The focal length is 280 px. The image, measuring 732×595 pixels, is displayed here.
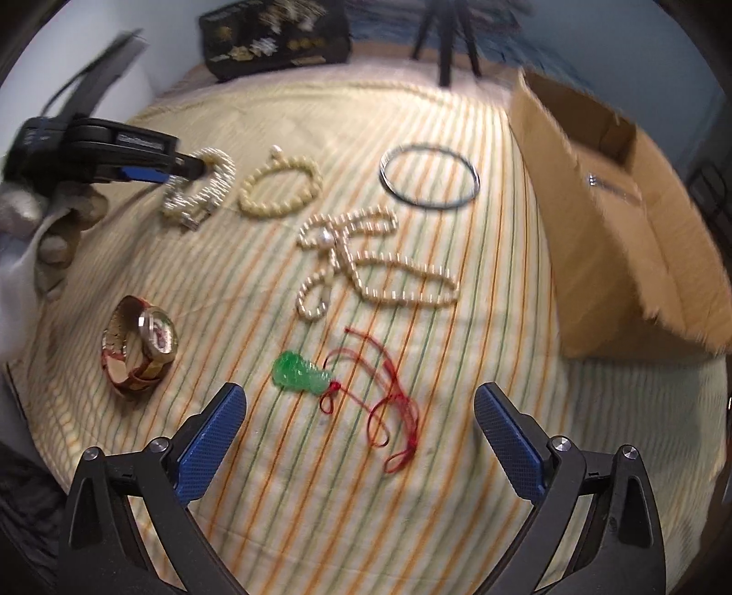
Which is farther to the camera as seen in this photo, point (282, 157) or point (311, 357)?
point (282, 157)

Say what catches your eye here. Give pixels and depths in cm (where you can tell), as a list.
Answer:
- open cardboard box (617, 214)
- long pearl necklace (366, 261)
- green pendant (300, 373): 12.7 cm
- cream bead bracelet (279, 185)
- striped cloth (256, 284): 14.8 cm
- thin dark bangle (430, 176)

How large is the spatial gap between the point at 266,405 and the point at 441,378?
0.270ft

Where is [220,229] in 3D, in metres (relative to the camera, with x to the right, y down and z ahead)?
(-0.094, -0.050, 0.167)

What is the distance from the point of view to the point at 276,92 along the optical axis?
25.5 centimetres

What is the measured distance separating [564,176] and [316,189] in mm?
151

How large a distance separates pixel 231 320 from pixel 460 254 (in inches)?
5.13

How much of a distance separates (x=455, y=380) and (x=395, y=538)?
0.263 feet

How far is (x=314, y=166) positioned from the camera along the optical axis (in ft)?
0.590

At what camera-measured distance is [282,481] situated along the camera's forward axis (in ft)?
0.349

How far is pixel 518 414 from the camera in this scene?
8.1 cm

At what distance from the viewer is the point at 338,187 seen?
0.571 feet

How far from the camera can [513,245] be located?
0.150 metres

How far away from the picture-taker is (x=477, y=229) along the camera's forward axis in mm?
155

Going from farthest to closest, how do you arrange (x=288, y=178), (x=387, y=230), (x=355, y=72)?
(x=355, y=72), (x=288, y=178), (x=387, y=230)

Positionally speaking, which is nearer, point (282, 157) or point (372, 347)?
point (372, 347)

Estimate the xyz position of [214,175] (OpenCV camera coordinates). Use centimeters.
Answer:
(-12.2, -10.8, 19.4)

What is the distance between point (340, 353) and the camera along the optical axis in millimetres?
131
